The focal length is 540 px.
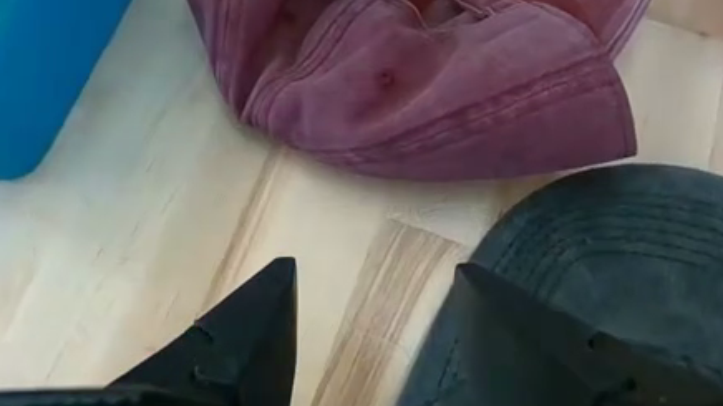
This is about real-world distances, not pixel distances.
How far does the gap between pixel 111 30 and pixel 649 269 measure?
0.257 m

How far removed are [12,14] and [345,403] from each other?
0.641ft

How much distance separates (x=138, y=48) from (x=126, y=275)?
0.113m

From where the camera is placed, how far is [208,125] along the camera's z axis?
24.7 cm

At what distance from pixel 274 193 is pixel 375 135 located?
0.188 ft

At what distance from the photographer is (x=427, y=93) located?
201 millimetres

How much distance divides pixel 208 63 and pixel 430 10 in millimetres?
111

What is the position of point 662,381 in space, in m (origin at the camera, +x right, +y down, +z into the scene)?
(0.035, 0.021, 0.064)

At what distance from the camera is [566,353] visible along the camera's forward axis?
2.76 inches

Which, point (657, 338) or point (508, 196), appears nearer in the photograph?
point (657, 338)

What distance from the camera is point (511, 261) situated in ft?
0.674

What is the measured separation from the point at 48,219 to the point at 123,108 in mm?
61

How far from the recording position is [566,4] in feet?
0.823

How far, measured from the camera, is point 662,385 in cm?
6.4

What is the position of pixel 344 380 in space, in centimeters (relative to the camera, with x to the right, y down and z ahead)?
(-0.7, 7.0, 21.5)

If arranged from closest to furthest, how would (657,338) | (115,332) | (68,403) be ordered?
(68,403) → (657,338) → (115,332)

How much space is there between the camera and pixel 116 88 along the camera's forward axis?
9.92 inches

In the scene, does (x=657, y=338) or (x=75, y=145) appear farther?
(x=75, y=145)

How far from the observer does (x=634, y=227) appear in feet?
0.641

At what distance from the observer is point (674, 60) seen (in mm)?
260

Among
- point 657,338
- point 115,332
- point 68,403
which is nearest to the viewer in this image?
point 68,403

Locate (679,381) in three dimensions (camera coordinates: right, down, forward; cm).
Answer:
(3.7, 2.1, 6.5)

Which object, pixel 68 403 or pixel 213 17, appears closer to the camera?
pixel 68 403
